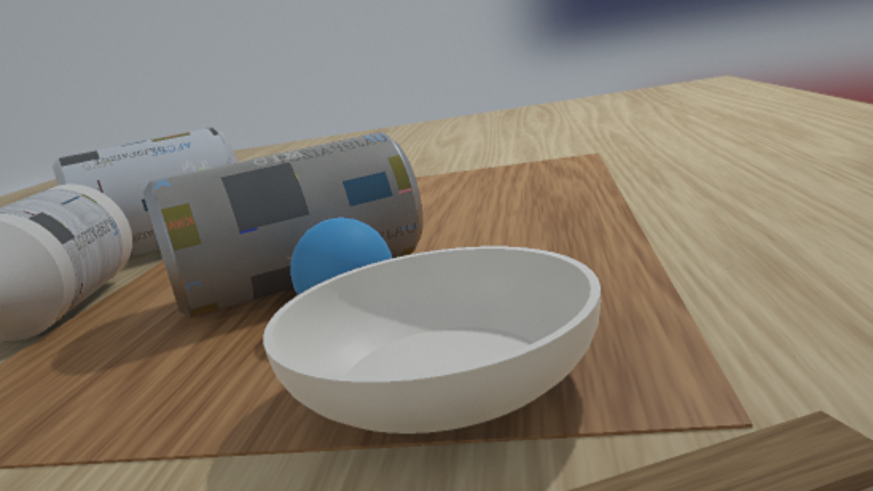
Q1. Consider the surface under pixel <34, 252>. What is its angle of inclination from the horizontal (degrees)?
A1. 69

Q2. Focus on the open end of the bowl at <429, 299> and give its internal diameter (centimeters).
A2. 9.7

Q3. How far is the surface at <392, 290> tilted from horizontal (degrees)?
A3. 67

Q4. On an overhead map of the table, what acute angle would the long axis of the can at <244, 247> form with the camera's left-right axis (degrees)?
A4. 25

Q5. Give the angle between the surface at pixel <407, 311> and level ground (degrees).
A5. 44

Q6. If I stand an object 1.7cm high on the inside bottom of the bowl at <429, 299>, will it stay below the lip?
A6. yes

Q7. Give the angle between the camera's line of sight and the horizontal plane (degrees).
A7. 16

